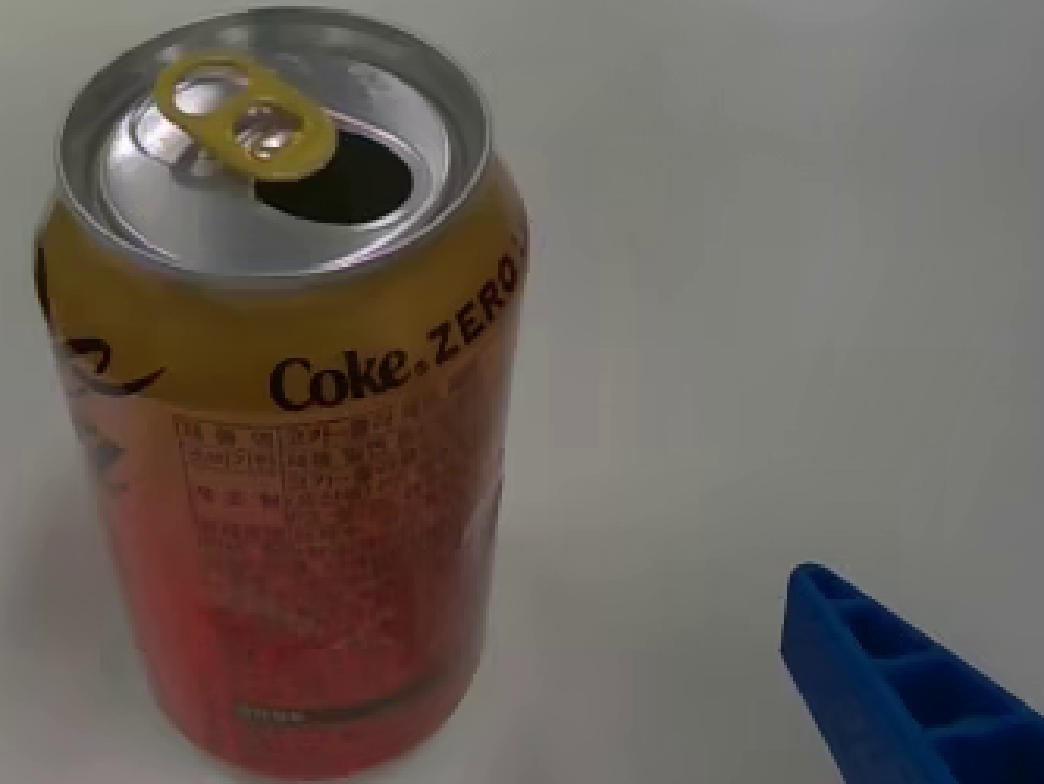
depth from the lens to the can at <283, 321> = 0.140 m.
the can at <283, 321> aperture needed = 0.059 m.
